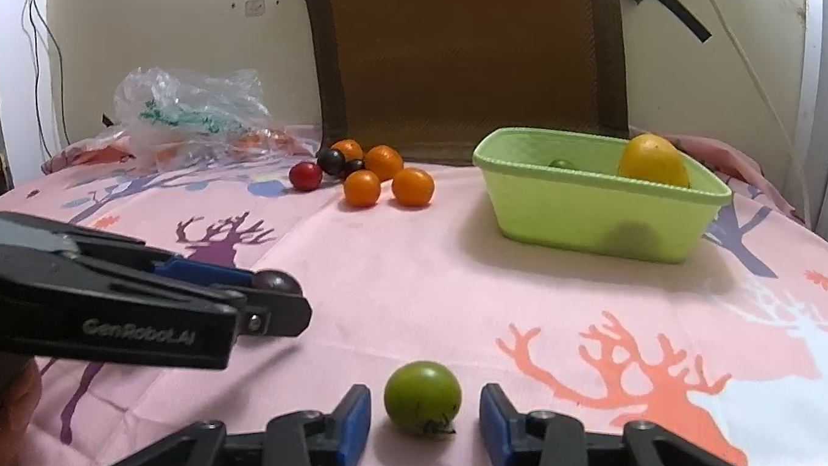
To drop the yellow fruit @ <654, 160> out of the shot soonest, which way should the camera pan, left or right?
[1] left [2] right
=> 1
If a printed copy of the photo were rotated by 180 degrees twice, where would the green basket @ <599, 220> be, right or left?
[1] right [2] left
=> 1
